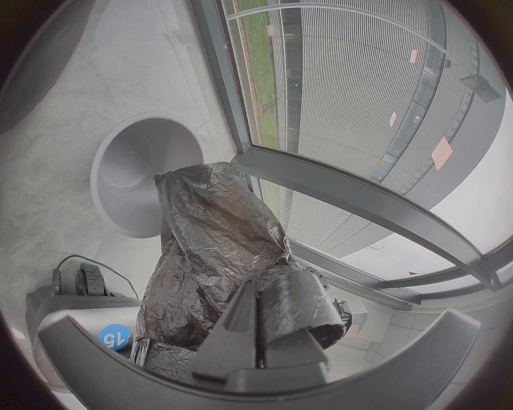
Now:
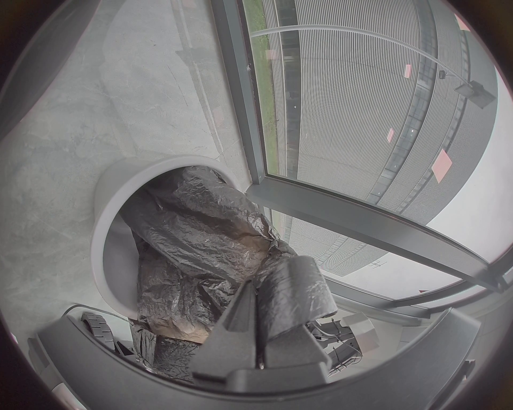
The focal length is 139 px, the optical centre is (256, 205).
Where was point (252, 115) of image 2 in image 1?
[232, 88]
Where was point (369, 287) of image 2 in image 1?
[361, 265]
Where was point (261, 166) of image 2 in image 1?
[245, 136]
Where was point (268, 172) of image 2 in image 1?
[254, 143]
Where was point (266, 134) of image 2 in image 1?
[248, 105]
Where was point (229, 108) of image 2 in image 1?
[209, 83]
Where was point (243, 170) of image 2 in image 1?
[227, 140]
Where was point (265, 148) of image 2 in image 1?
[248, 119]
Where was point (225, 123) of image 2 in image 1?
[206, 96]
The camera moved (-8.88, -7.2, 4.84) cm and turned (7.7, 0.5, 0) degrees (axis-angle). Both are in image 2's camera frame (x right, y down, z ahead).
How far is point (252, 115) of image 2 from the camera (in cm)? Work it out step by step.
Same point in image 1: (232, 88)
Lens distortion: too large to triangulate
Depth by eye ≈ 47.7 cm
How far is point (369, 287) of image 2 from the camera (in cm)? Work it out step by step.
Same point in image 1: (361, 265)
Lens distortion: too large to triangulate
Depth by eye ≈ 121.2 cm
